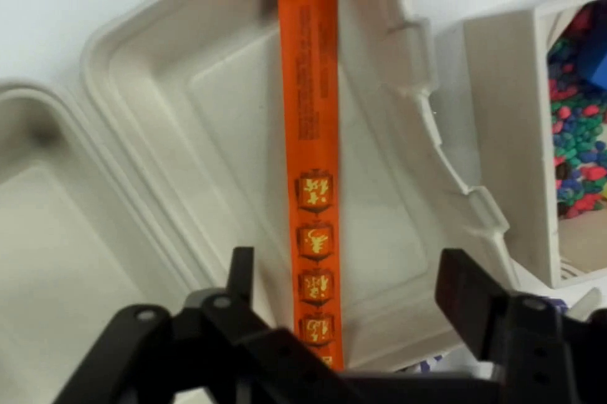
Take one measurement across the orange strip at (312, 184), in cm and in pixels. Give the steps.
True size ≈ 2.7 cm
Endpoints: (287, 185), (338, 184)
Size in the image = √((338 - 287)² + (185 - 184)²) = 51 px
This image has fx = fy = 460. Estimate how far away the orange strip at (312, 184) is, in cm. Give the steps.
Depth = focal length · true size / size in the image = 460 · 2.7 / 51 = 24.4 cm
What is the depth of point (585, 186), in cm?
26.7
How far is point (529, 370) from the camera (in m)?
0.088
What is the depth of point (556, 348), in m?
0.095
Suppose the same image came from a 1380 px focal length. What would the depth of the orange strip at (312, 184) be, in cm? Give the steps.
Depth = focal length · true size / size in the image = 1380 · 2.7 / 51 = 73.1 cm
